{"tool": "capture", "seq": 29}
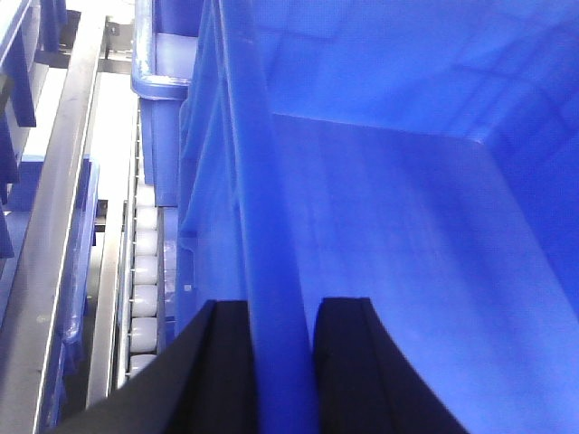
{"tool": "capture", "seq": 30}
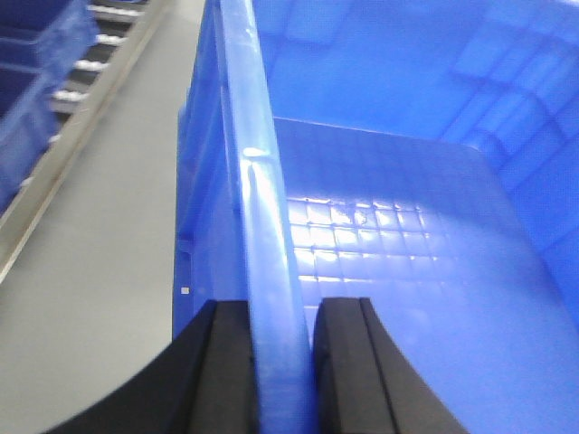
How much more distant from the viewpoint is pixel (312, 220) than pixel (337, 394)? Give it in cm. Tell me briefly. Looks like 25.5 cm.
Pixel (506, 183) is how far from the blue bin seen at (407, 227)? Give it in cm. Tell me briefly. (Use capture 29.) ~12.5 cm
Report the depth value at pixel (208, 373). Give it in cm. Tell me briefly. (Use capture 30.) The depth is 8.3 cm.
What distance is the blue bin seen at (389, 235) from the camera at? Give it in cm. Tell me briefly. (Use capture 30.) Roughly 35.6 cm.
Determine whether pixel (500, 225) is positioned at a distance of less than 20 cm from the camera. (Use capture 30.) No.
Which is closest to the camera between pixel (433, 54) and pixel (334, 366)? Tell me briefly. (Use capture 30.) That's pixel (334, 366).
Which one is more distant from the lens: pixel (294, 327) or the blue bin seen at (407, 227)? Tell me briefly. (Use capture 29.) That's the blue bin seen at (407, 227).
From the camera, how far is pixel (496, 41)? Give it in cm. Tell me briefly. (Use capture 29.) Roughly 33.1 cm from the viewpoint.
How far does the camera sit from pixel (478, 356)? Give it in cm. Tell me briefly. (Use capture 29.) About 30.5 cm from the camera.
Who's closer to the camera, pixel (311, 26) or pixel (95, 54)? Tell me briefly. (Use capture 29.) Pixel (311, 26) is nearer the lens.
